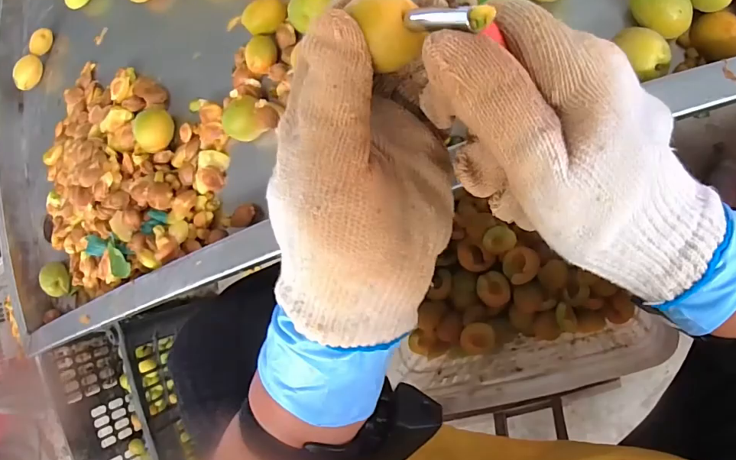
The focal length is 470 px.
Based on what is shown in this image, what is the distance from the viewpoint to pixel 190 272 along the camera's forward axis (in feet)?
1.210

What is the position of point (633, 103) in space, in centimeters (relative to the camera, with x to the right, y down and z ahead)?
(9.2, -4.6, 14.2)

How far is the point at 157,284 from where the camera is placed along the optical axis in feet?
1.252

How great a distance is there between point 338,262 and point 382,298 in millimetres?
27

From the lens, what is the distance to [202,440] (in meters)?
0.309

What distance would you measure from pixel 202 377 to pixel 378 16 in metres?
0.269

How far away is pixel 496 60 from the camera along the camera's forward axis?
0.142 meters

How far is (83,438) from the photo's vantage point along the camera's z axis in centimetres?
83.8

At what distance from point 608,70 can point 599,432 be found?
2.469 ft

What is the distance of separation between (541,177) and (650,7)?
218mm

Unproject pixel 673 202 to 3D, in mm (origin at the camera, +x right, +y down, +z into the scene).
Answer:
(113, -12, 149)

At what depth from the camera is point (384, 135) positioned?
0.199 meters

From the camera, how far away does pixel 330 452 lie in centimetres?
23.7

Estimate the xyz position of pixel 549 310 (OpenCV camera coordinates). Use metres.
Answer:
(0.231, 0.103, 0.566)

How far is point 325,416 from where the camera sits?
8.37 inches

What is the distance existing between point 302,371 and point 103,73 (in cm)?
50.2

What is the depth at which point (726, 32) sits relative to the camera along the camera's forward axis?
0.775 ft
